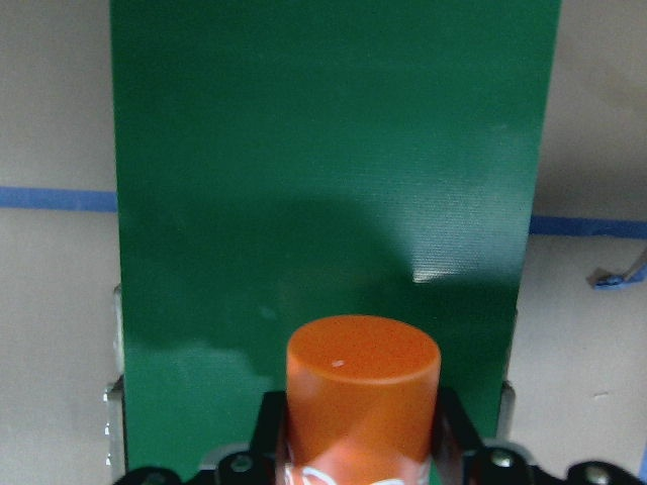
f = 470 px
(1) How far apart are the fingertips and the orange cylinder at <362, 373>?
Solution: Looks like 1.5in.
